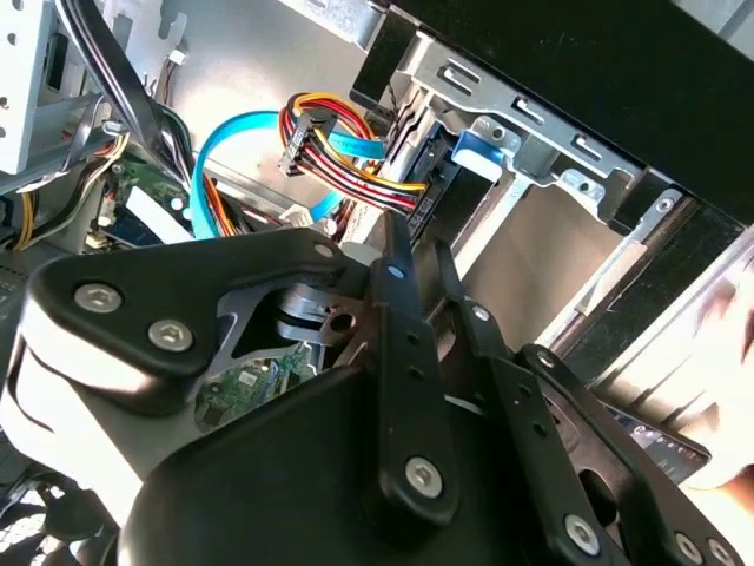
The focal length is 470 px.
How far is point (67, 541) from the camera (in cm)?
31.2
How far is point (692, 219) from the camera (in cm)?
14.6
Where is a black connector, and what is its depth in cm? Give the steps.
Location: (315, 118)
Opposite edges: (281, 171), (325, 110)
Span in pixels = √((325 − 281)² + (171 − 110)²) = 75 px
Real span ≈ 2.6 cm
Distance = focal length × real span ÷ span in pixels = 470 × 2.6 ÷ 75 = 16.3 cm
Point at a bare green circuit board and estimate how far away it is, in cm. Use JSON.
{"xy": [231, 394], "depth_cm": 39.3}
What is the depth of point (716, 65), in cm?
12.5
